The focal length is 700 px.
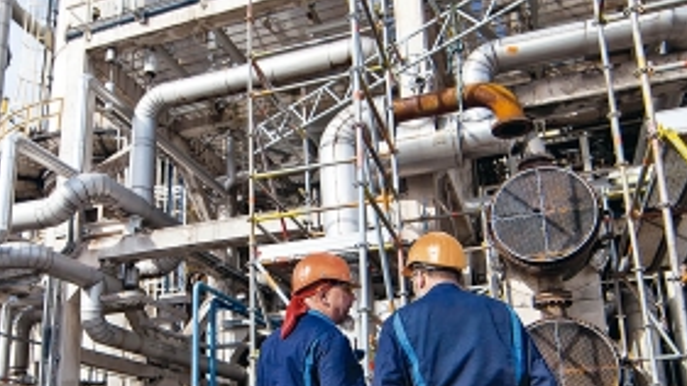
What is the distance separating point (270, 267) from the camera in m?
6.86

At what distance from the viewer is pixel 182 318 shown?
14694 mm

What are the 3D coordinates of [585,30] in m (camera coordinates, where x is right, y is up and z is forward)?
(2.75, 1.79, 8.30)

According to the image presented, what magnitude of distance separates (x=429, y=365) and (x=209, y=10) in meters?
9.80

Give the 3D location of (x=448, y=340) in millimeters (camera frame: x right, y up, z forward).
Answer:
(379, -538, 2481)

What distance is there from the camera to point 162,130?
517 inches

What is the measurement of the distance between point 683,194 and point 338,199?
3.61m

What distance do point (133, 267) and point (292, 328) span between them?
11.1 metres

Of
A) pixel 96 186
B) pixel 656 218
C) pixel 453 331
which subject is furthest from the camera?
pixel 96 186

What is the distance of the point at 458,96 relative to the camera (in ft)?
24.0

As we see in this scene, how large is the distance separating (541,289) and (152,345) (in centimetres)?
779

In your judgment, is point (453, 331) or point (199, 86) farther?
point (199, 86)

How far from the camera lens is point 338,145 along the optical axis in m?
8.23

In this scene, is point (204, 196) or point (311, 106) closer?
point (311, 106)

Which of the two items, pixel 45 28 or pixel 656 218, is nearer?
pixel 656 218

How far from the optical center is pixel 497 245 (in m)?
6.30

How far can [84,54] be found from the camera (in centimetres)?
1235

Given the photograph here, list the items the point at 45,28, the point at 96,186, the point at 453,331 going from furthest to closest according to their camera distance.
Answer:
the point at 45,28, the point at 96,186, the point at 453,331

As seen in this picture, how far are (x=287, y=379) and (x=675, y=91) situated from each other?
24.1 ft

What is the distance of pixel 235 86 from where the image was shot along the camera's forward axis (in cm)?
1094

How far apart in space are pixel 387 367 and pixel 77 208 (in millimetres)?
8444

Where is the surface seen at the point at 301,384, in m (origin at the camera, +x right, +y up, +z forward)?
(-0.17, -0.78, 2.75)

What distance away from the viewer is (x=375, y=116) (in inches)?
252
